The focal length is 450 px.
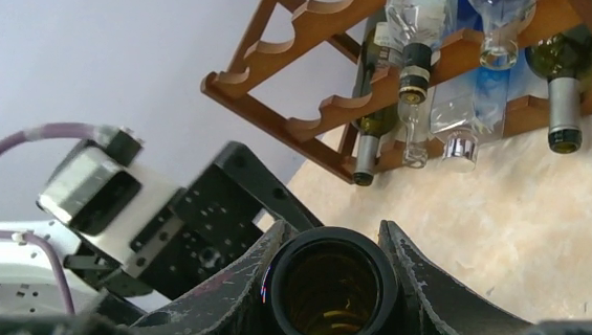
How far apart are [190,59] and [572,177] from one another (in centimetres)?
63.9

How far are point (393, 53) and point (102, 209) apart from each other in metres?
0.496

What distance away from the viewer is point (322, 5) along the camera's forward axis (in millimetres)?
423

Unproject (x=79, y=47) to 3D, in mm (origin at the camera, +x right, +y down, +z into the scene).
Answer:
(-346, -193, 771)

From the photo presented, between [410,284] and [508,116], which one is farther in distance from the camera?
[508,116]

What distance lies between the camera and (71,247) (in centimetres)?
42.6

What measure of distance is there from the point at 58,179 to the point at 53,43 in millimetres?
595

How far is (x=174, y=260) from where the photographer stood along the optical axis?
0.306 m

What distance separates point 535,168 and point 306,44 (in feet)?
0.877

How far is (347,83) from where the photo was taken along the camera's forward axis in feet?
2.939

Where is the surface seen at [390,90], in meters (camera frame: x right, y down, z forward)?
(0.103, -0.083, 0.483)

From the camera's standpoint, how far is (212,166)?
0.298 meters

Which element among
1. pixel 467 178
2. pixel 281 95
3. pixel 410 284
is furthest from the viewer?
pixel 281 95

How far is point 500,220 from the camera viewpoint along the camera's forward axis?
446mm

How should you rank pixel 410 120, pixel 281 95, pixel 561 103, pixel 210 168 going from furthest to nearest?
1. pixel 281 95
2. pixel 410 120
3. pixel 561 103
4. pixel 210 168

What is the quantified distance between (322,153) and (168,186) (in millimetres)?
387

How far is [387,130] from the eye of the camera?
655mm

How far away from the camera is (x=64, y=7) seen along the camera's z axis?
0.744 m

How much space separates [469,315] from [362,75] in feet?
2.068

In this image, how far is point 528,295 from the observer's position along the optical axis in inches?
15.06

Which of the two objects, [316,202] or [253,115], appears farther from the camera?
[316,202]

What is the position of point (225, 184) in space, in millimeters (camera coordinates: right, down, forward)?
(-45, 11, 303)

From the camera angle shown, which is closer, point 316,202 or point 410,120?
point 410,120
